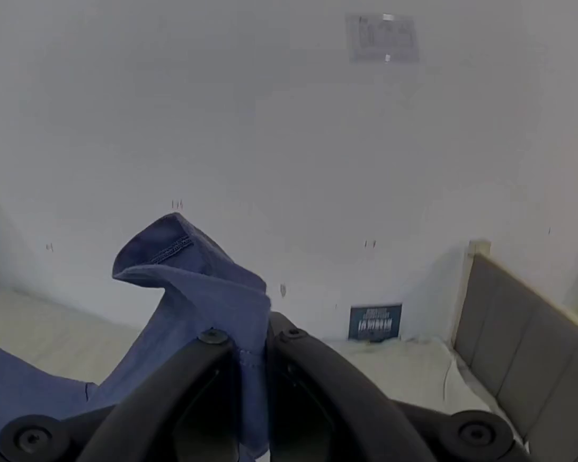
Does the point at (357, 383) or the point at (229, 31) sit farther from the camera?
Options: the point at (229, 31) | the point at (357, 383)
the point at (229, 31)
Give me the depth of the point at (452, 156).
Options: 2206 millimetres | 1388 millimetres | 873 millimetres
873 millimetres
What's the camera depth reading for the point at (312, 104)?
Options: 326 millimetres | 526 millimetres | 850 millimetres | 202 millimetres
850 millimetres
At what distance from the camera does the point at (99, 195) appear?
Options: 949 millimetres | 1820 millimetres
949 millimetres
How much distance separates the camera from the point at (352, 96)?
Options: 509 millimetres | 840 millimetres | 1386 millimetres
840 millimetres
How far off is the point at (25, 223) from whoever took this picture?
Options: 1002 millimetres | 1920 millimetres
1002 millimetres
